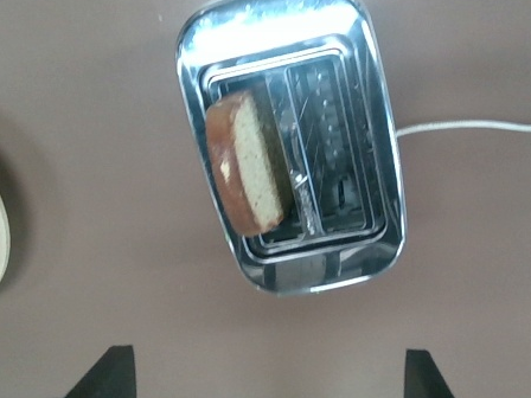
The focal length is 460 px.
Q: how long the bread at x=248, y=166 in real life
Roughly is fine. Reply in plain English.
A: A ruler laid along the bread at x=248, y=166 would read about 10 cm.
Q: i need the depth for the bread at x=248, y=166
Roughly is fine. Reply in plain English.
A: The estimated depth of the bread at x=248, y=166 from the camera is 33 cm.
